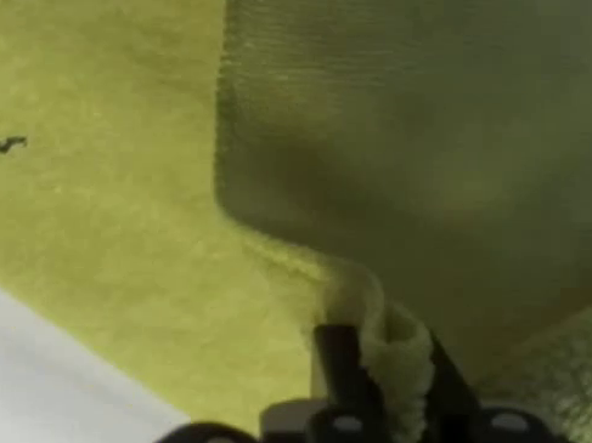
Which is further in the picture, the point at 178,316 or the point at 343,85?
the point at 178,316

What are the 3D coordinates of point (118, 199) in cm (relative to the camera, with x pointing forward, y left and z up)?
(25.6, 5.2, 0.6)

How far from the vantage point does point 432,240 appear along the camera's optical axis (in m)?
0.23

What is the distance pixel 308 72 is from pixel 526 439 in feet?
0.39

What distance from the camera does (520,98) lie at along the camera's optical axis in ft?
0.76

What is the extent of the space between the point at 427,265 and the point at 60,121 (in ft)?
0.35

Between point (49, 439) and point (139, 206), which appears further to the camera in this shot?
point (49, 439)

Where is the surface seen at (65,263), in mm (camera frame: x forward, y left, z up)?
(268, 71, -13)

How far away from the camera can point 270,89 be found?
22.0 cm

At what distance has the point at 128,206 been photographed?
25.7 centimetres

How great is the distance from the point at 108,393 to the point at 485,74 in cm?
17.5

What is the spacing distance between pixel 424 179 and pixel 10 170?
0.12 metres

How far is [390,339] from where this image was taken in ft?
0.53

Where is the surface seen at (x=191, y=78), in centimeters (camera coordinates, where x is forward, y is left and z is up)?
(23.7, 2.8, 3.8)

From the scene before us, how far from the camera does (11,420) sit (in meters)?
0.31

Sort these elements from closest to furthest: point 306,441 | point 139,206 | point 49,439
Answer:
point 306,441, point 139,206, point 49,439

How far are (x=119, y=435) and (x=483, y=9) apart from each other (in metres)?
0.20

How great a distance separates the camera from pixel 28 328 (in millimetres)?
294

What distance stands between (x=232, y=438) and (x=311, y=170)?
0.11m

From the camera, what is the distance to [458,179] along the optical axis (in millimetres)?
229

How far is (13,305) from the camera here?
288mm

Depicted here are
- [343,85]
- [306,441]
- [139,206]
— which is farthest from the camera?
[139,206]

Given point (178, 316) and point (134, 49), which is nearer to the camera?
point (134, 49)
